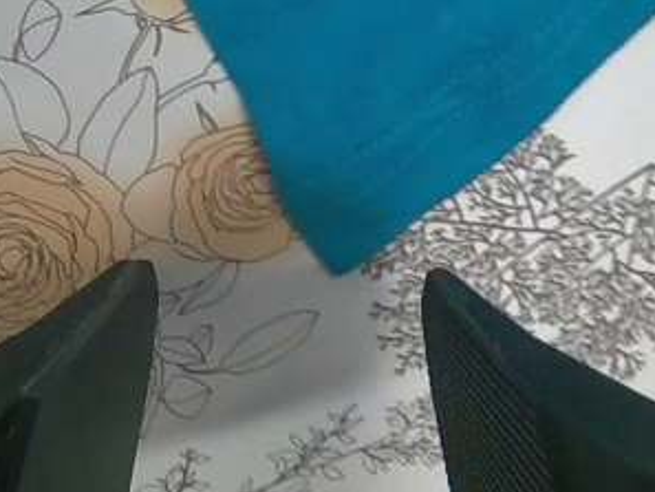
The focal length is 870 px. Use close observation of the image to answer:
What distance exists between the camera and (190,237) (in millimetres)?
152

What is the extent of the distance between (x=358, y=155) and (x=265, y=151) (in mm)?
17

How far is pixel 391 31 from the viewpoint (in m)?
0.145

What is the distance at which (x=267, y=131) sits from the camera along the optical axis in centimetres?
14.7

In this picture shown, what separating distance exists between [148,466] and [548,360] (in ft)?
0.309

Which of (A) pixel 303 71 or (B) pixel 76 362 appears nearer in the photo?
(B) pixel 76 362

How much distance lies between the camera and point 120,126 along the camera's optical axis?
14.2 cm

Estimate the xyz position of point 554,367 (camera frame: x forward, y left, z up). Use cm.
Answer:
(10.1, -2.6, -1.4)

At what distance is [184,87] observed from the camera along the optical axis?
142 millimetres

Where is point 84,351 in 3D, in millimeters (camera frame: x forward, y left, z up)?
(104, 29, -13)

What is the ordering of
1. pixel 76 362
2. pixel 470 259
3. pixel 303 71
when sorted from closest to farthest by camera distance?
1. pixel 76 362
2. pixel 303 71
3. pixel 470 259

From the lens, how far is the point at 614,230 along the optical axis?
173 mm

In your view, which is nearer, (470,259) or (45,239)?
(45,239)

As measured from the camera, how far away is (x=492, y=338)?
109mm

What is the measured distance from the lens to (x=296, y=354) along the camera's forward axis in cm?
16.7

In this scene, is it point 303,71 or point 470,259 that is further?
point 470,259

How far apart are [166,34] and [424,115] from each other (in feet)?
0.154

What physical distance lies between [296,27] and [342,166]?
0.026 meters

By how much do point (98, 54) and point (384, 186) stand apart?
2.16 inches

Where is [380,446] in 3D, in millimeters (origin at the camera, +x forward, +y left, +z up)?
(180, -11, -40)

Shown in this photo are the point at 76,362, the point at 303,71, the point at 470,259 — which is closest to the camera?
the point at 76,362

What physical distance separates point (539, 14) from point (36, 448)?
0.110 m

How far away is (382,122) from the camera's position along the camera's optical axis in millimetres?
151
